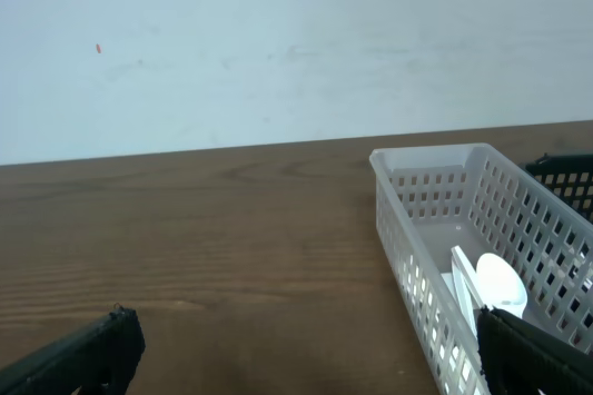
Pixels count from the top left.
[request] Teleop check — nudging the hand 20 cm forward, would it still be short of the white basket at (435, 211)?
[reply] Yes.
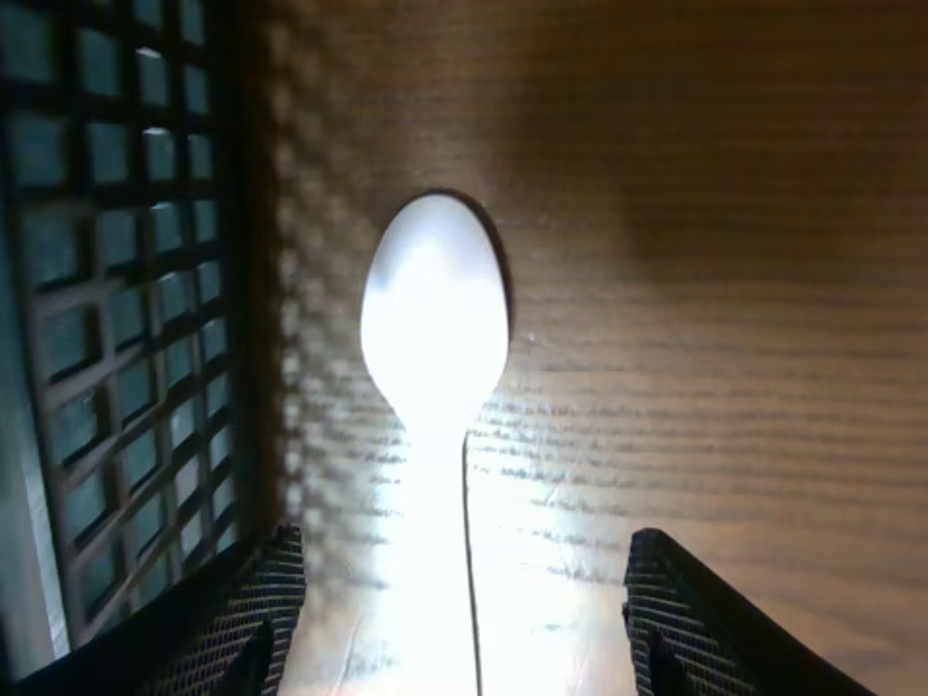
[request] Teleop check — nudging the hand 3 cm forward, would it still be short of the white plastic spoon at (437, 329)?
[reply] Yes.
